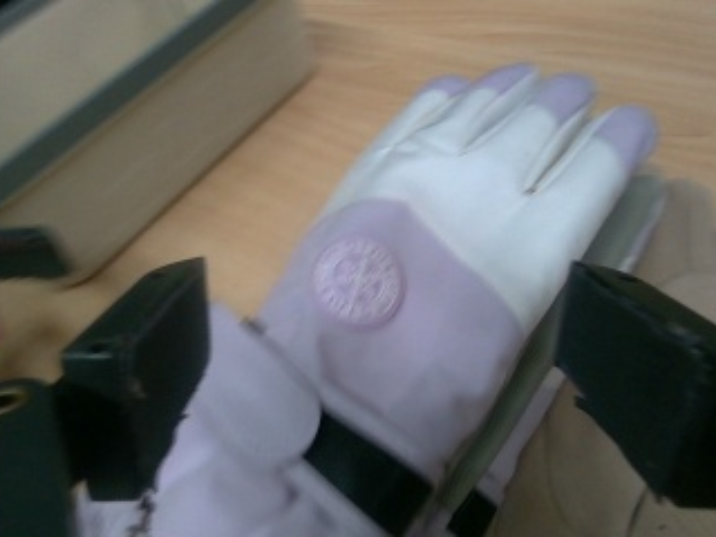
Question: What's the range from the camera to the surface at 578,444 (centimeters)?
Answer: 17.2 centimeters

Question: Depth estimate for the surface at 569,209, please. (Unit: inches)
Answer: 5.5 inches

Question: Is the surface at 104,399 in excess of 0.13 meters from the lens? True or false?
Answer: false

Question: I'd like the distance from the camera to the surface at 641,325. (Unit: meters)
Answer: 0.075 meters

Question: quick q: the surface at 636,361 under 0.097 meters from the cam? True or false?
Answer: true

